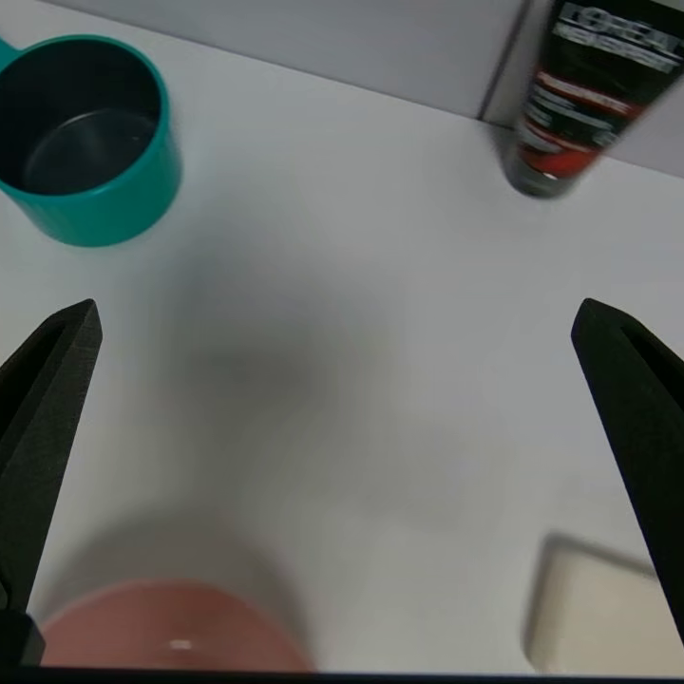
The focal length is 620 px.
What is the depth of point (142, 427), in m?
0.353
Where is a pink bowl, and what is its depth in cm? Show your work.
Pixel: (151, 623)
Edges: (49, 621), (278, 627)
Apparent span = √((278 − 49)² + (627 − 621)²) = 229 px
True span ≈ 9.9 cm
Depth = focal length × true span ÷ apparent span = 620 × 9.9 ÷ 229 = 26.8 cm
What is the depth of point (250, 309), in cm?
37.4
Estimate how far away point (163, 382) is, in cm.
36.1
